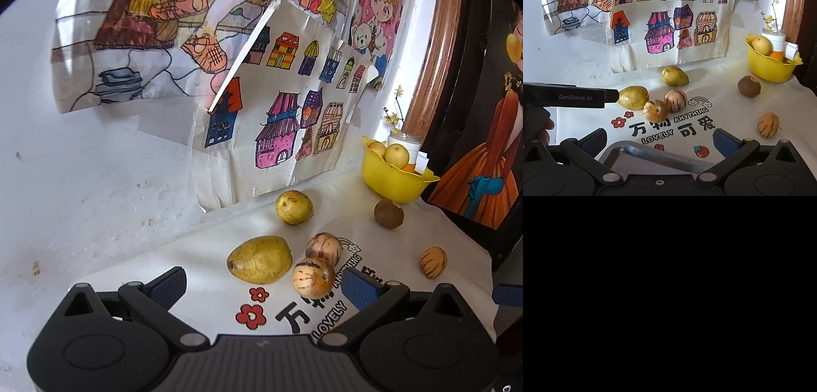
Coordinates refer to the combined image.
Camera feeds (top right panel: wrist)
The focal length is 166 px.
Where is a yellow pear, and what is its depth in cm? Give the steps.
Pixel: (633, 98)
Edges: (631, 110), (636, 85)
Apparent size = √((636 − 631)² + (110 − 85)²) = 25 px
True size ≈ 5.3 cm
Distance = focal length × true size ÷ apparent size = 166 × 5.3 ÷ 25 = 35.2 cm
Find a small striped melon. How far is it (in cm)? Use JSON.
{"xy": [768, 124], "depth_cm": 27.5}
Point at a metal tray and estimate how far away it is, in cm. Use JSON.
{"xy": [636, 156], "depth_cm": 27.5}
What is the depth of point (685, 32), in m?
0.422
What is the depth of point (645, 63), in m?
0.428
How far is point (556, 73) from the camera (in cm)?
36.8
